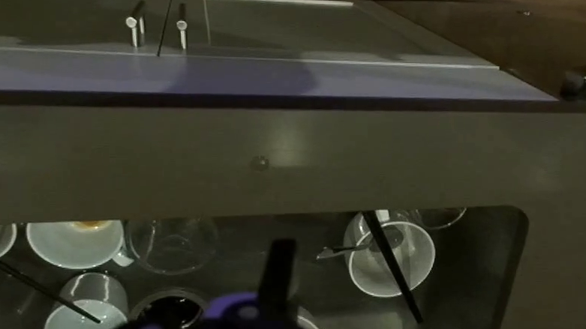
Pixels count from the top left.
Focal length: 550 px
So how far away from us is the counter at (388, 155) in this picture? Looks like 484 mm.
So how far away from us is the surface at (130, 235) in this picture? Looks like 631 mm.
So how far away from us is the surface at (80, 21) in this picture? Looks like 689 mm.
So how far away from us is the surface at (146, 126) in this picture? Looks like 442 mm.
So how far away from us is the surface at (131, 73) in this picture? Looks like 501 mm.
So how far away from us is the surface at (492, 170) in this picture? Looks like 505 mm.
